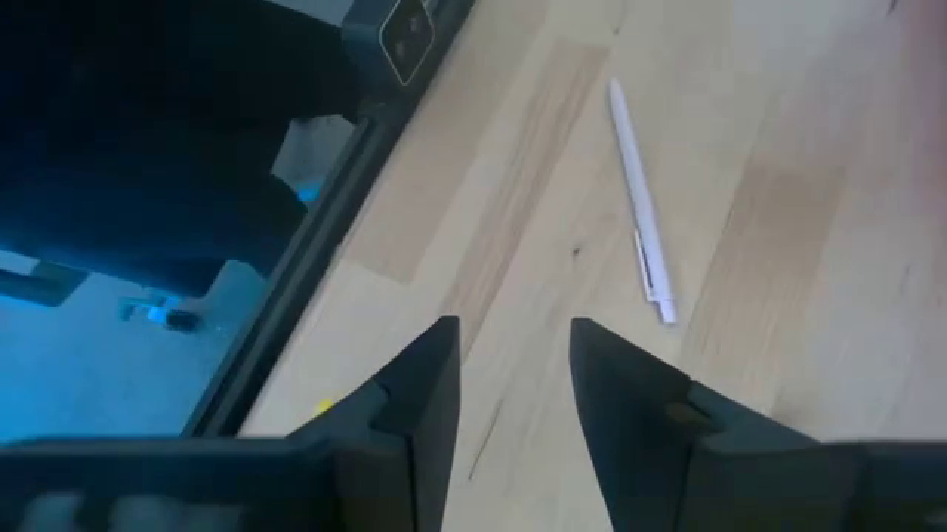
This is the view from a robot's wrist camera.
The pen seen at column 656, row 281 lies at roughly 9 in from the camera.
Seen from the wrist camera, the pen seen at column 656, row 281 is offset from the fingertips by 3 in to the right.
